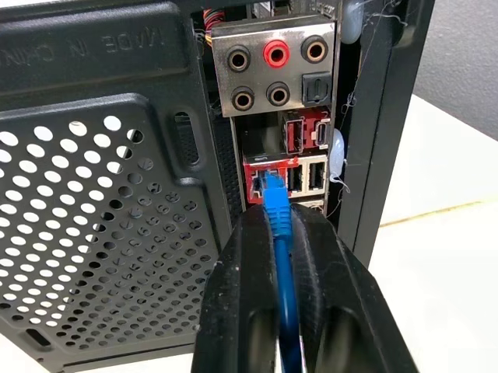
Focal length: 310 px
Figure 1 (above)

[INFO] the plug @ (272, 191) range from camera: 0.102 meters
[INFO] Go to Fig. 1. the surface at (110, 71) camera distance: 0.089 meters
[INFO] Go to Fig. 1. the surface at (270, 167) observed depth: 0.121 meters
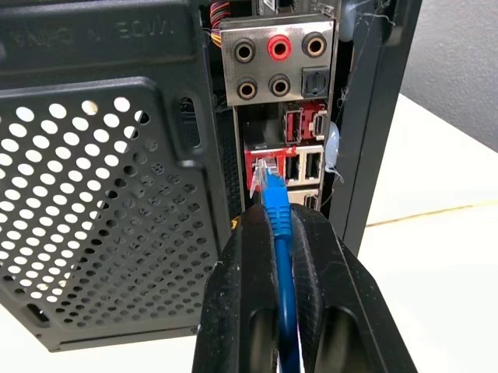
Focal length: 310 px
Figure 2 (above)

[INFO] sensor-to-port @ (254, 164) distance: 0.132 meters
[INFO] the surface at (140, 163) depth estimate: 0.119 meters
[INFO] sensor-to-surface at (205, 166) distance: 0.125 meters
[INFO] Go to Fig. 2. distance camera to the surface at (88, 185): 0.122 meters
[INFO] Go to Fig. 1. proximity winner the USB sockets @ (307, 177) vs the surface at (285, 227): the surface at (285, 227)
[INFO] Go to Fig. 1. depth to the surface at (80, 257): 0.130 meters
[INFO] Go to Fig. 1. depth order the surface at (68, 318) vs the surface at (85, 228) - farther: the surface at (68, 318)
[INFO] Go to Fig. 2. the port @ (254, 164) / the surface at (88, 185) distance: 0.068 meters
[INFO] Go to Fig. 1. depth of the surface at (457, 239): 0.245 meters
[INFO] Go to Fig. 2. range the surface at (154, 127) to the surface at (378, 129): 0.091 meters
